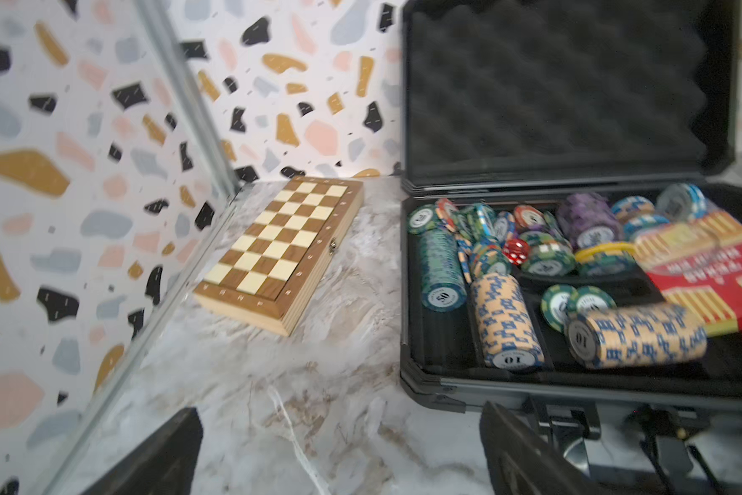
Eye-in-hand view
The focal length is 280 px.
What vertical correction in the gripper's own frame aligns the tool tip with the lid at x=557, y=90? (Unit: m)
up by 0.102 meters
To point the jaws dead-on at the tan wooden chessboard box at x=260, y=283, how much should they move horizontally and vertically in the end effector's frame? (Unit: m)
left by 0.088 meters and down by 0.073 meters
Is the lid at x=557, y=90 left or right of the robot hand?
right
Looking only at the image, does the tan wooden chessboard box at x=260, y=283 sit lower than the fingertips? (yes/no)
no
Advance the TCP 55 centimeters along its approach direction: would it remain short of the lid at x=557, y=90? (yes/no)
no
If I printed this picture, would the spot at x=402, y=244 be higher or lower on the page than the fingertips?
higher
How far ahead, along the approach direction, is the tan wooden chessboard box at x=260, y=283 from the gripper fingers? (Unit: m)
about 0.201 meters
